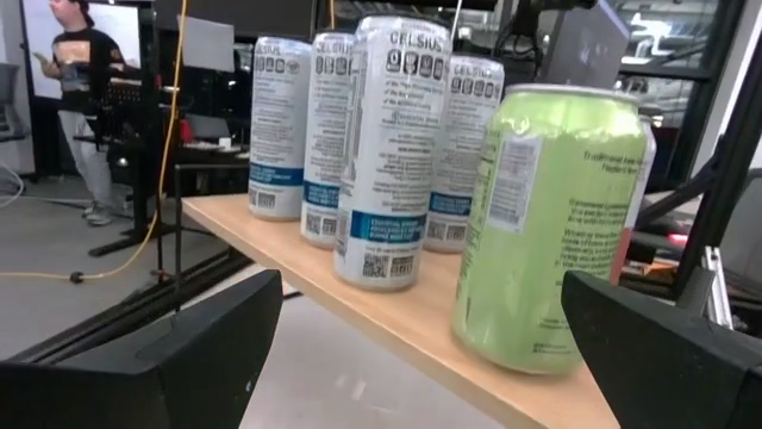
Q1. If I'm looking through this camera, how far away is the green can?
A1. It's about 142 mm away.

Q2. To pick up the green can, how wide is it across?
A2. Maybe 60 mm.

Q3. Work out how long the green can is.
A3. Around 118 mm long.

